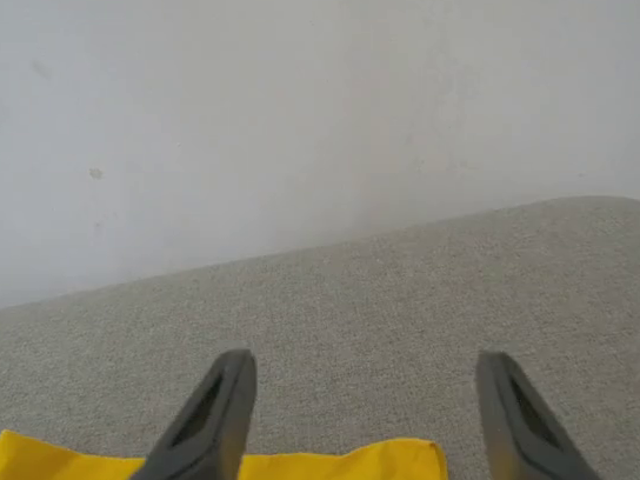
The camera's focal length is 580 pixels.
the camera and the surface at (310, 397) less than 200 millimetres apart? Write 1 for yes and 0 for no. 0
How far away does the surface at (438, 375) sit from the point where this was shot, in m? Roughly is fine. Looks like 0.28 metres.
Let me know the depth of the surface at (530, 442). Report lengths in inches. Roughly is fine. 3 inches.
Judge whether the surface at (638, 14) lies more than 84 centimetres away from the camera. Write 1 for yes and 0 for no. 0
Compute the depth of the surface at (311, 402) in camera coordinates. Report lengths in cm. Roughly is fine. 28 centimetres, roughly.
